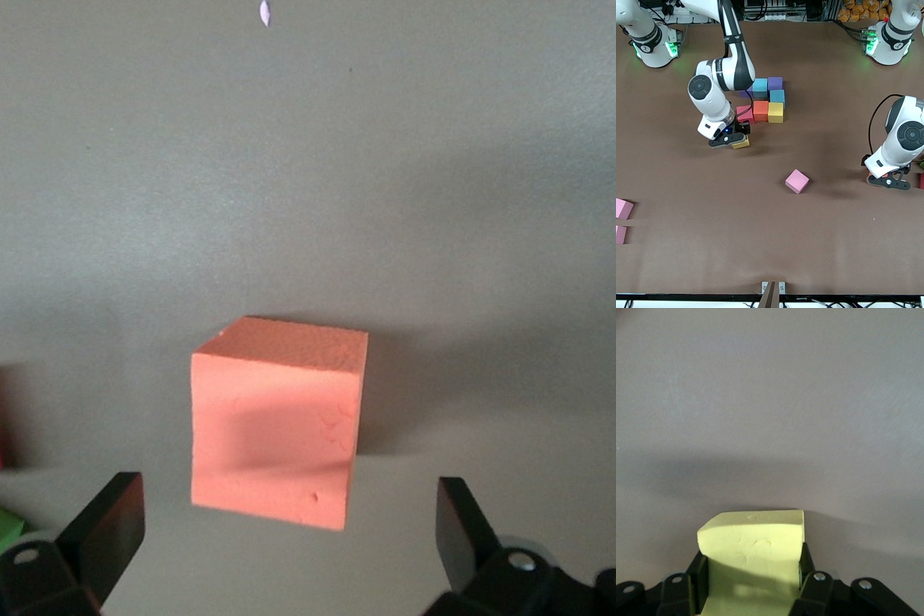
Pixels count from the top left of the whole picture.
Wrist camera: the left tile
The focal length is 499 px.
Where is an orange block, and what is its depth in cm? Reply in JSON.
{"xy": [278, 420], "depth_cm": 17.6}
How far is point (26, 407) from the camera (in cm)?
26.1
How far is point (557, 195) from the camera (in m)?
0.201
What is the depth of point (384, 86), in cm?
20.1
